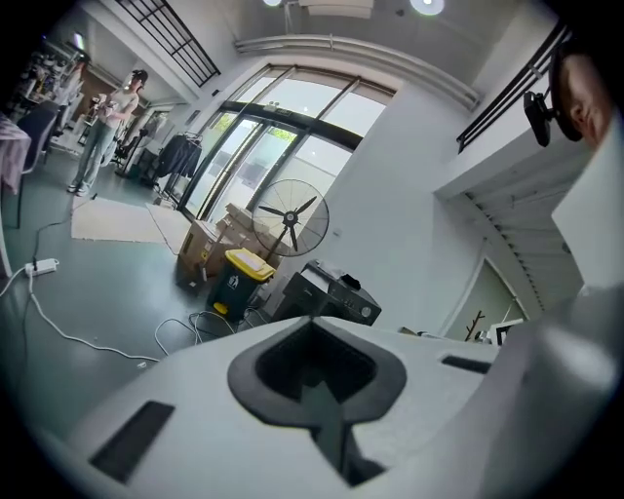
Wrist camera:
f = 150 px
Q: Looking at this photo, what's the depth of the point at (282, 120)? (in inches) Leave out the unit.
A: 85.7
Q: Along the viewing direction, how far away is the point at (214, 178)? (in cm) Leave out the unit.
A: 234.6
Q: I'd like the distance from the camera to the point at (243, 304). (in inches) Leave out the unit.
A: 44.1
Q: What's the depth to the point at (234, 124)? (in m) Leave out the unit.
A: 2.338
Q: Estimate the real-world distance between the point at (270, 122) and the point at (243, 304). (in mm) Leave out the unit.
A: 3095
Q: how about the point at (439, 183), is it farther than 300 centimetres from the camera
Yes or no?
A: no
